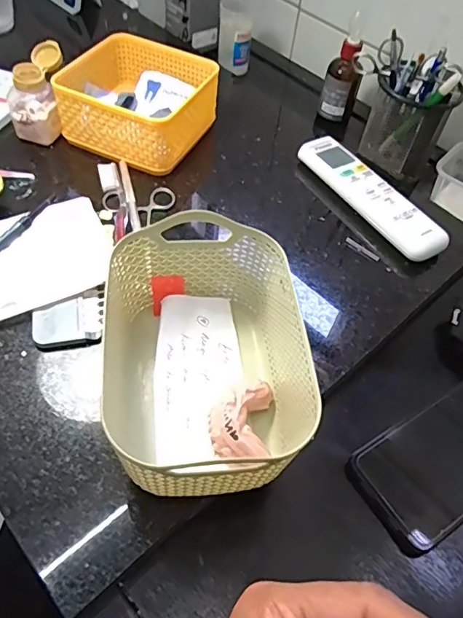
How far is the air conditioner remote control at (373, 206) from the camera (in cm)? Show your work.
Edges: (307, 141), (437, 255)
True span parallel to the image plane ≈ 17.3 cm
Span in pixels = √((437 - 307)² + (255 - 141)²) = 173 px
Focal length ≈ 480 px
Depth = focal length × true span / span in pixels = 480 × 17.3 / 173 = 48.0 cm
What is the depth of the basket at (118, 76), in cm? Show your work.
Edges: (54, 75), (211, 126)
True span parallel to the image plane ≈ 17.5 cm
Span in pixels = √((211 - 54)² + (126 - 75)²) = 165 px
Depth = focal length × true span / span in pixels = 480 × 17.5 / 165 = 50.9 cm
